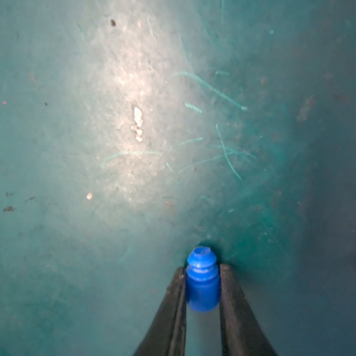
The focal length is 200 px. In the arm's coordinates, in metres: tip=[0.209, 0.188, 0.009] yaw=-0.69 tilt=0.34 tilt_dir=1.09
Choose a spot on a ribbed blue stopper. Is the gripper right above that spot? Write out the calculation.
Ribbed blue stopper: pixel (202, 288)
Spot straight below the gripper: (199, 280)
Gap right in the picture: about 0.001 m
Gap up in the picture: about 0.003 m
Picture right, in the arm's axes = (cos(yaw), sin(yaw)) = (cos(-0.69), sin(-0.69)) = (0.771, -0.637)
Picture up, in the arm's axes = (-sin(yaw), cos(yaw)) = (0.637, 0.771)
Move = gap right * picture right + gap up * picture up = 0.001 * (0.771, -0.637) + 0.003 * (0.637, 0.771) = (0.003, 0.002) m
Target = tip + move = (0.209, 0.188) + (0.003, 0.002) = (0.212, 0.190) m
Length of the move = sqrt(0.003^2 + 0.002^2) = 0.004 m
Lined up (within 0.02 m)? 0.004 < 0.02, so yes
